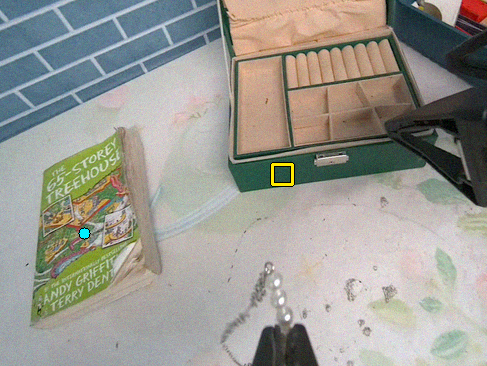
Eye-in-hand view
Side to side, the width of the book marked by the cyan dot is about 137 millimetres.
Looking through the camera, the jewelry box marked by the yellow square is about 362 millimetres away.
